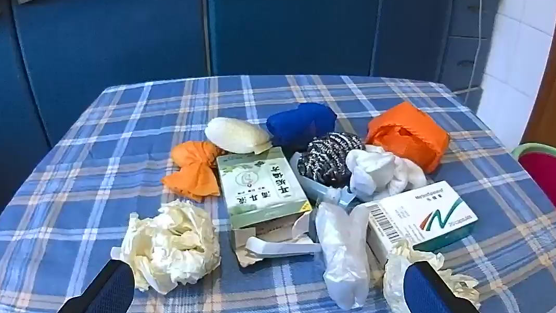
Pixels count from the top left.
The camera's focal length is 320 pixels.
Considering only the vertical axis of the image, is the blue cloth at 292,129 down or up from the white plastic bag at 340,233?

up

Is the white plastic bag at 340,233 too broad to fit between fingers with a 2 inches opening? (Y/N)

N

Relative to where the white plastic bag at 340,233 is, is the blue cloth at 292,129 closer to the lens or farther from it?

farther

